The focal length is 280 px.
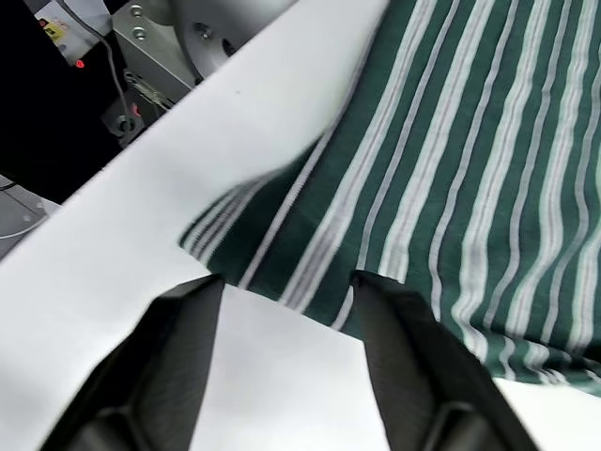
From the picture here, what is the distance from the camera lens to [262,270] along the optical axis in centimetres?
10.8

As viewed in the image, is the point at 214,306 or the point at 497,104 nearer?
the point at 214,306

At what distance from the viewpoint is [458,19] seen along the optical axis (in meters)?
0.15

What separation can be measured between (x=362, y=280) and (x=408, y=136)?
8.4 centimetres

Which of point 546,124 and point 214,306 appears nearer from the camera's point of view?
point 214,306

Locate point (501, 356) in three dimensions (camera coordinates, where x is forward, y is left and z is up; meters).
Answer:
(0.129, -0.092, -0.051)

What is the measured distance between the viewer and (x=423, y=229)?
13.2 cm

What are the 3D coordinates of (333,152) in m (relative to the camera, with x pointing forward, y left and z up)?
(0.124, -0.015, 0.040)

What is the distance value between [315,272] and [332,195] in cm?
3.4

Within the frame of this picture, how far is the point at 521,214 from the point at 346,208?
0.09 m

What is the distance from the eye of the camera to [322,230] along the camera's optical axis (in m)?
0.12

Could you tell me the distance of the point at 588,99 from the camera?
153 mm

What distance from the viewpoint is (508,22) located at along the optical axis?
15.9cm

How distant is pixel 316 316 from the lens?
108 mm

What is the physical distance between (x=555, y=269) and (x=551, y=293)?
0.041ft

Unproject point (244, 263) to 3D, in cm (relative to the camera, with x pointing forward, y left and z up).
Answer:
(10.8, 2.1, -0.7)

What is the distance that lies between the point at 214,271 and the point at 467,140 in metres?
0.14

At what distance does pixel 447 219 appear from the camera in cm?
13.5

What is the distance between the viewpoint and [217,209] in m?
0.11

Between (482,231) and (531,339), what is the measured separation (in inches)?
2.14

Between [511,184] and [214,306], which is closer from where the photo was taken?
[214,306]
